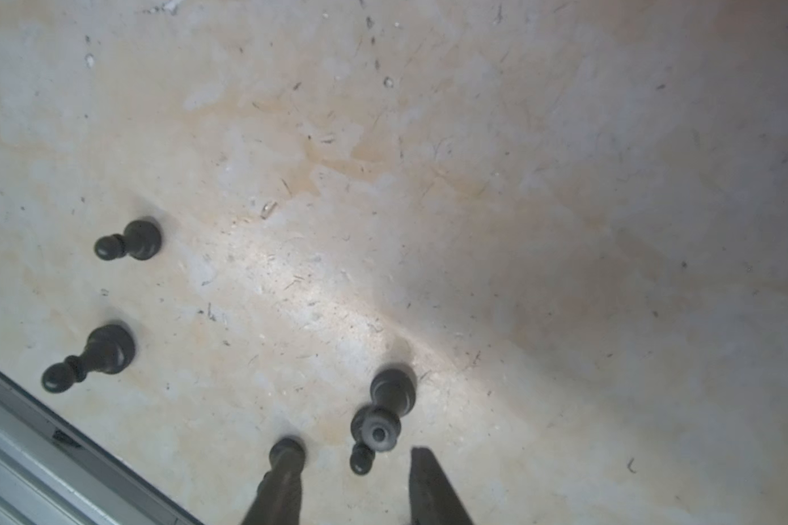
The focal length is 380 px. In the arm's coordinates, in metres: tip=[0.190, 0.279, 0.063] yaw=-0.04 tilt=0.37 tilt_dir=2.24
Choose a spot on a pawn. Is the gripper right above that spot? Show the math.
Pawn: pixel (138, 243)
Going straight down, the gripper lands at: (393, 351)
Error right in the picture ≈ -0.100 m
Error up in the picture ≈ 0.035 m
Picture right, in the arm's axes = (cos(yaw), sin(yaw)) = (cos(-0.04), sin(-0.04)) = (0.999, -0.040)
Picture up, in the arm's axes = (-sin(yaw), cos(yaw)) = (0.040, 0.999)
Move = error right * picture right + error up * picture up = -0.100 * (0.999, -0.040) + 0.035 * (0.040, 0.999) = (-0.099, 0.039) m
Target = tip + move = (0.190, 0.279) + (-0.099, 0.039) = (0.091, 0.318) m
Distance to move = sqrt((-0.099)^2 + 0.039^2) = 0.106 m
Lined up (within 0.02 m)? 0.106 >= 0.02, so no
